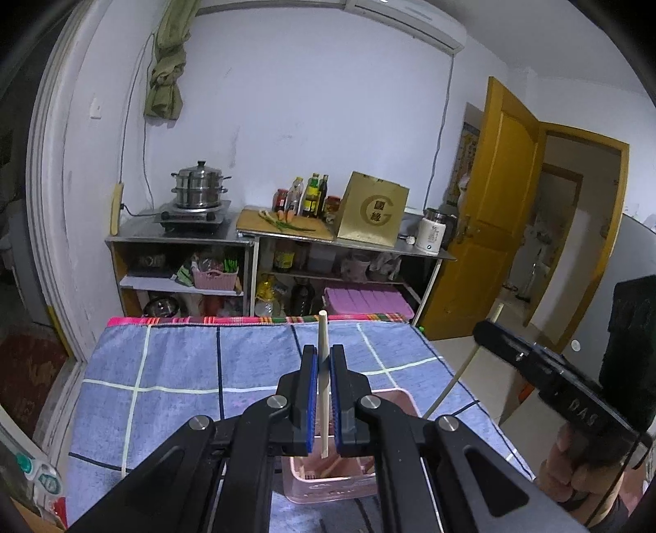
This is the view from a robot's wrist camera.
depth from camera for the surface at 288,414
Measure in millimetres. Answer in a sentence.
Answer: The camera sees the surface at 288,414 at a depth of 78 millimetres.
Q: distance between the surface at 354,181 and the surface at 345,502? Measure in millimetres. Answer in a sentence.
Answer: Measured in 3D, the distance from the surface at 354,181 to the surface at 345,502 is 1113 millimetres.
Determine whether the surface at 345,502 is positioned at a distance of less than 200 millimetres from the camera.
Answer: Nope.
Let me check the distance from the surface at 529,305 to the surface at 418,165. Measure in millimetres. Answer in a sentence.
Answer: The surface at 529,305 and the surface at 418,165 are 3222 millimetres apart.
